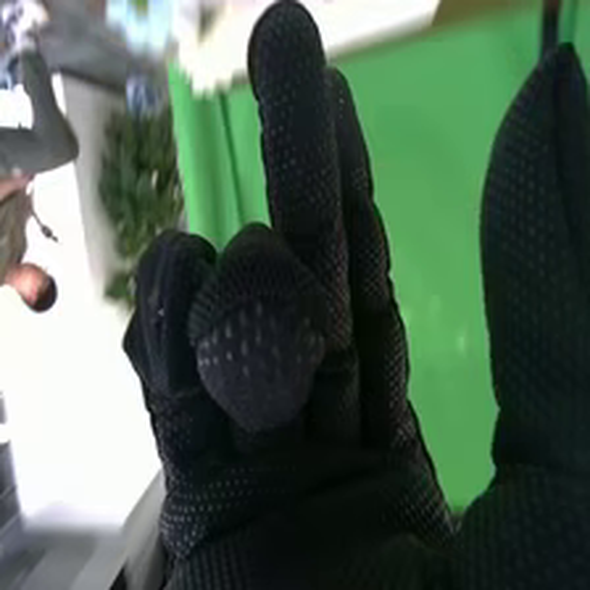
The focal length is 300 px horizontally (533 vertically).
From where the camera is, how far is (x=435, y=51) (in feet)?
3.679

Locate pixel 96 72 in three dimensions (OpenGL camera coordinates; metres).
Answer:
(-1.655, 1.018, -2.417)

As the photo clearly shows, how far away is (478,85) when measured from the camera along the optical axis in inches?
45.24

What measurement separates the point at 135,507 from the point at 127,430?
0.443m

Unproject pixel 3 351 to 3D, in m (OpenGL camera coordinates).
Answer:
(-2.641, -0.297, -2.654)

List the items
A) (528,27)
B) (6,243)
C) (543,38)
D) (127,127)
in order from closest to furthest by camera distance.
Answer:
(543,38)
(528,27)
(6,243)
(127,127)

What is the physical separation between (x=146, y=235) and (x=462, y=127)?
2.617 m

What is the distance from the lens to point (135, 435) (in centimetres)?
289.9

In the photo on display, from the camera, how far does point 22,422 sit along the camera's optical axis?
8.972 ft

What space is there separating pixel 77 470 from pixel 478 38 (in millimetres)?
3527

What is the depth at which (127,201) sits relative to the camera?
2.695 m

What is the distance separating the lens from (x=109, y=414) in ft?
8.862

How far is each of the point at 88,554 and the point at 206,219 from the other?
2.578 metres

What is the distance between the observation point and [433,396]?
4.197 feet

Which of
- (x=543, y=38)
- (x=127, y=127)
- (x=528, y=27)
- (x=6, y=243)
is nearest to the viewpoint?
(x=543, y=38)

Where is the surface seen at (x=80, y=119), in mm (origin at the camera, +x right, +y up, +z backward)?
(-1825, 817, -2471)

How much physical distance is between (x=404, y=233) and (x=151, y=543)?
122.71 inches

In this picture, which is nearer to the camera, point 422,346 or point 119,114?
point 422,346

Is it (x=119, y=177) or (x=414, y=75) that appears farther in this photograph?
(x=119, y=177)

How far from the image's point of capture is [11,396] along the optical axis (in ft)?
8.877

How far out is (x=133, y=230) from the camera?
9.014 ft

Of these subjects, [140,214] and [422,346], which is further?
[140,214]

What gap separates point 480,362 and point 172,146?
8.807ft
